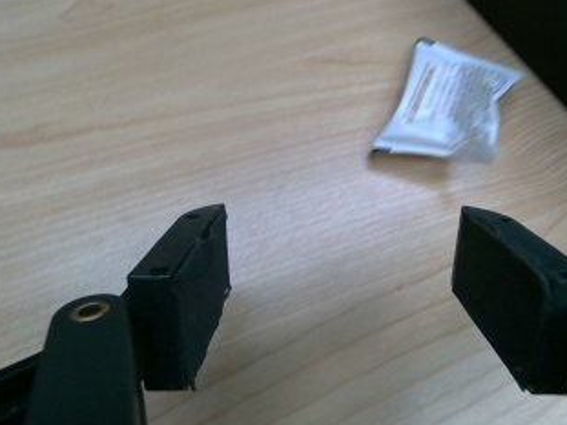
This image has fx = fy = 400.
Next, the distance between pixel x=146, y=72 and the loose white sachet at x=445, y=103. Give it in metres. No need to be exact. 0.12
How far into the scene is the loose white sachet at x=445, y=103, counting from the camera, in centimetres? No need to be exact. 15
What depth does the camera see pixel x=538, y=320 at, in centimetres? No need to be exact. 6
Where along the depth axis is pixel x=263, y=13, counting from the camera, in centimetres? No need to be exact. 17
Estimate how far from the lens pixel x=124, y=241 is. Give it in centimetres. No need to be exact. 13
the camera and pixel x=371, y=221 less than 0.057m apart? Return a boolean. False
